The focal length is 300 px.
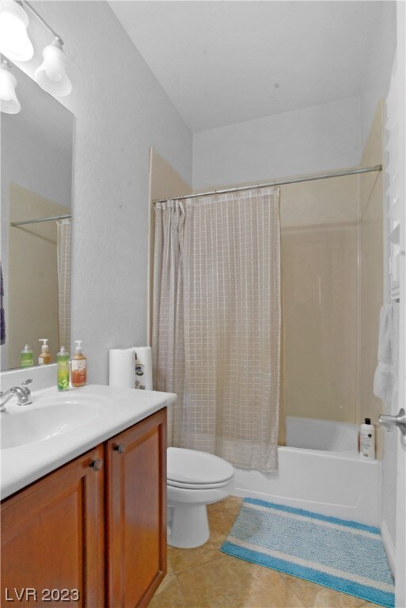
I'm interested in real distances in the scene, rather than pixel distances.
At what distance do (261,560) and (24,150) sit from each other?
2.11m

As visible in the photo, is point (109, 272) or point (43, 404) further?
point (109, 272)

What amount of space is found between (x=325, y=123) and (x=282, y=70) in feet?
2.02

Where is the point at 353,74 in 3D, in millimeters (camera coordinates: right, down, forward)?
(1090, -1660, 2156)

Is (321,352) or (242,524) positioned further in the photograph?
(321,352)

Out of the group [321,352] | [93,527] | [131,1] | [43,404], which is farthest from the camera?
[321,352]

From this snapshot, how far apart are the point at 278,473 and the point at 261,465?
0.38 feet

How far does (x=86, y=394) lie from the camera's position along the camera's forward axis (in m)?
1.19

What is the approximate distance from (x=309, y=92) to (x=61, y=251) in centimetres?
228

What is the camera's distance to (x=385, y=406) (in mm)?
1510

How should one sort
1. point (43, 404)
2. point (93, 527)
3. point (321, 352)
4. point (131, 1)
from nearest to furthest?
point (93, 527) → point (43, 404) → point (131, 1) → point (321, 352)

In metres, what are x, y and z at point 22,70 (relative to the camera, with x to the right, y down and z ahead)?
(-0.70, -0.90, 1.15)

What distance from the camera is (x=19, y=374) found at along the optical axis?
112 centimetres

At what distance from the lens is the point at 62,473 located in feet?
2.39

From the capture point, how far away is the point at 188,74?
2148 millimetres

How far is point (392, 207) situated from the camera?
3.71 feet

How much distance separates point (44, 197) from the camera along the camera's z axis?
1.24m

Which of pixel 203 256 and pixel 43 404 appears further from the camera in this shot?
pixel 203 256

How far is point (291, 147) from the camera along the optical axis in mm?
2588

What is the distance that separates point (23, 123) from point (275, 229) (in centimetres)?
137

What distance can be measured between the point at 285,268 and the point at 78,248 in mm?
1787

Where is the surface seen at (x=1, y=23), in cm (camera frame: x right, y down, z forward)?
(-69, -97, 102)

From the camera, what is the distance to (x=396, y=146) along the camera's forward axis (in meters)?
1.06
